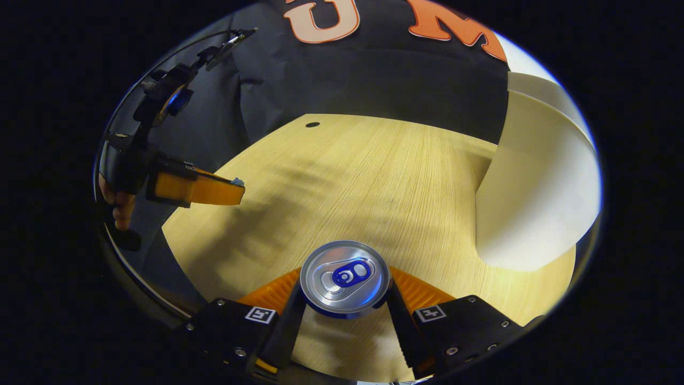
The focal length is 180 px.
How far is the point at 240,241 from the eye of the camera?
0.234 m

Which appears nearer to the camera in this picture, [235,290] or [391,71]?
[235,290]

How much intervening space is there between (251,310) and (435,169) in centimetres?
38.3

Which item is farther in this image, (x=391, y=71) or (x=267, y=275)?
(x=391, y=71)

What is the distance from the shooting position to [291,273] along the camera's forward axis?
5.04 inches

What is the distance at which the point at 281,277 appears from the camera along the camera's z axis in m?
0.120

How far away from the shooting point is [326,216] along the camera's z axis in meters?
0.265

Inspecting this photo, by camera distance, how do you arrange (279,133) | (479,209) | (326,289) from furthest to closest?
(279,133) > (479,209) > (326,289)

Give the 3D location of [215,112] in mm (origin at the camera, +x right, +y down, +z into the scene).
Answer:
(-573, -430, 512)

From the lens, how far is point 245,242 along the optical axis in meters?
0.233

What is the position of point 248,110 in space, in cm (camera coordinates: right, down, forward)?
(-40.3, -41.7, 56.1)

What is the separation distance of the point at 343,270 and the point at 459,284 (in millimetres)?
174

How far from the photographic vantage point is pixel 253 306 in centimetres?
6.8

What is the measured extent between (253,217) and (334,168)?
19.6 cm

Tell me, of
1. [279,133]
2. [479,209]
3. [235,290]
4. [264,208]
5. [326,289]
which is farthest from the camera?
[279,133]

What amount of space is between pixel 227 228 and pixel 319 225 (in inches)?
6.83

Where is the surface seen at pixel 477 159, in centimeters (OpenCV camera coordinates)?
(35.3, -11.1, 33.6)

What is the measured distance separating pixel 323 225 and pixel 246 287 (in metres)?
0.158

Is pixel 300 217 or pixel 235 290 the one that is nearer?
pixel 235 290

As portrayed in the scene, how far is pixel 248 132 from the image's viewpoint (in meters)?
0.644

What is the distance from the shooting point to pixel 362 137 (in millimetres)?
438

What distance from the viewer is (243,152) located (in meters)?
0.463

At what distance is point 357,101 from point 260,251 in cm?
59.0
